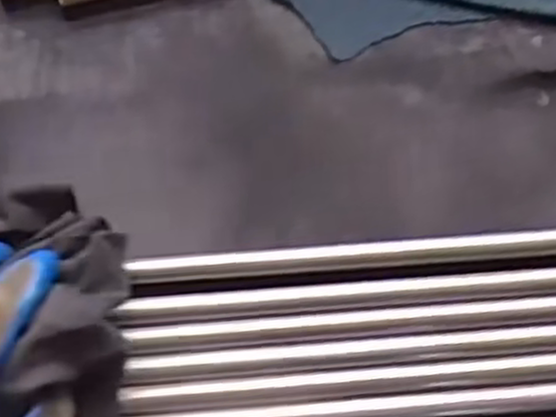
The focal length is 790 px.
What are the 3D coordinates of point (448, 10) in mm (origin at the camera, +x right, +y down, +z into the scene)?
(94, -111, 473)

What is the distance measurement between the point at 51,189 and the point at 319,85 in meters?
0.16

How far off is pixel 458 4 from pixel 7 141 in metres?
0.26

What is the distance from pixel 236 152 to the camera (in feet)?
1.41

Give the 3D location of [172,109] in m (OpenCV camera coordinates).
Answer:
(-0.058, -0.054, 0.433)

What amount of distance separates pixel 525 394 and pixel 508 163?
122 millimetres

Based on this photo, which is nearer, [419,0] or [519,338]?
[519,338]

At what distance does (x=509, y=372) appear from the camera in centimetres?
40.5

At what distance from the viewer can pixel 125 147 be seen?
0.42 metres

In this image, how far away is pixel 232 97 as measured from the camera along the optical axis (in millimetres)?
441

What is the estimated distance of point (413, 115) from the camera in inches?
17.73

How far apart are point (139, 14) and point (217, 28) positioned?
45 millimetres

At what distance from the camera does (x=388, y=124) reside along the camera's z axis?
0.45 m

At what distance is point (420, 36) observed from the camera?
0.47 metres

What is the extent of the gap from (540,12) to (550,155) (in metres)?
0.09

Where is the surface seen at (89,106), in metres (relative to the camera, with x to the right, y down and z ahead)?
(-0.102, -0.056, 0.427)

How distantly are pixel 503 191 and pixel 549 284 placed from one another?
0.05 m

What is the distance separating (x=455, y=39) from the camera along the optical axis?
46.8 cm

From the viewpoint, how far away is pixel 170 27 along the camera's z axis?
44.9cm
